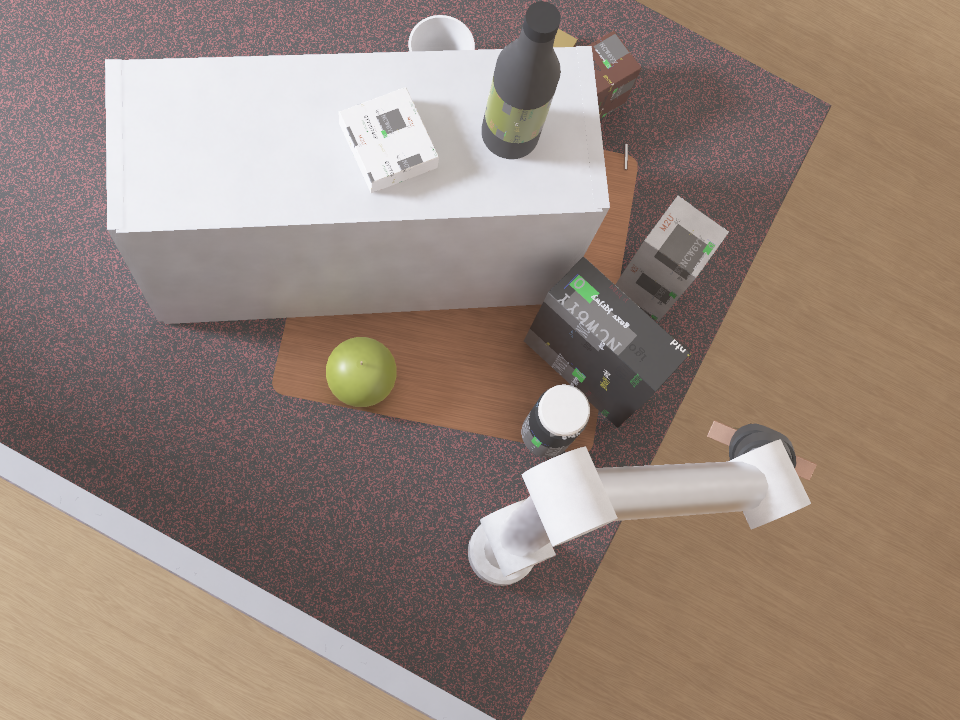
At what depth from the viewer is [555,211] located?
1264 mm

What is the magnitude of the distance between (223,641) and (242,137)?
1202 mm

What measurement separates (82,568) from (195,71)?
1.22m

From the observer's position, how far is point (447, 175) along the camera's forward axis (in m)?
1.26

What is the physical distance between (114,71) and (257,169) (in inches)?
6.94

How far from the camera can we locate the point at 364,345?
1.47 m

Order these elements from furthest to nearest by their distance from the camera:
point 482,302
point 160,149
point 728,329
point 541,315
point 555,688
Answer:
1. point 728,329
2. point 555,688
3. point 482,302
4. point 541,315
5. point 160,149

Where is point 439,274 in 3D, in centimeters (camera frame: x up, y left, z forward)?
(9.7, 4.6, 142.7)

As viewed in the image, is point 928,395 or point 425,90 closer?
point 425,90

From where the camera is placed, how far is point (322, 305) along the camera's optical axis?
150.7 cm

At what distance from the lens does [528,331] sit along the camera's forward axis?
152.2 cm

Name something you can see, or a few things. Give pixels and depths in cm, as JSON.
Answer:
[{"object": "bottle", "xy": [523, 85], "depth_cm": 112.8}]

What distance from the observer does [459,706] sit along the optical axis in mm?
901

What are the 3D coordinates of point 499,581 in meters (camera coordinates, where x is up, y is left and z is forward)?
(-0.258, -0.023, 1.459)

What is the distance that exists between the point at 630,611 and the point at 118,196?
1.37m

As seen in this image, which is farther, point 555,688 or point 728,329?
point 728,329

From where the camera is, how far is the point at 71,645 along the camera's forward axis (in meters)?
2.17

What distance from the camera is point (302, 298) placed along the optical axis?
147.3 centimetres
